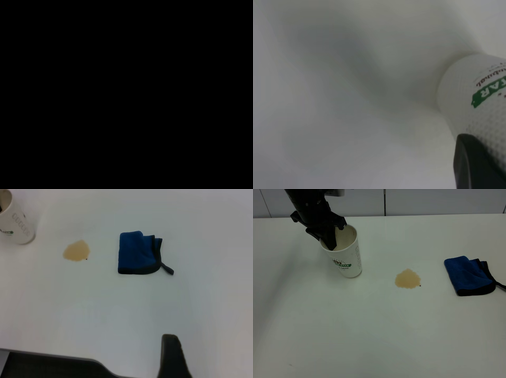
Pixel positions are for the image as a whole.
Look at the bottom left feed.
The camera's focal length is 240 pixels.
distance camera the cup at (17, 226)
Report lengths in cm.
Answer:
57.5 centimetres
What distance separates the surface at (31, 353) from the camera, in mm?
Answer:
477 millimetres
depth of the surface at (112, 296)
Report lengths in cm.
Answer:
54.1 centimetres
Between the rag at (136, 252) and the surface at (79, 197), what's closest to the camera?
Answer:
The rag at (136, 252)
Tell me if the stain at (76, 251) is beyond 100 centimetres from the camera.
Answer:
No
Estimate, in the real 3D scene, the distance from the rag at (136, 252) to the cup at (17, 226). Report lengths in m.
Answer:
0.288 metres
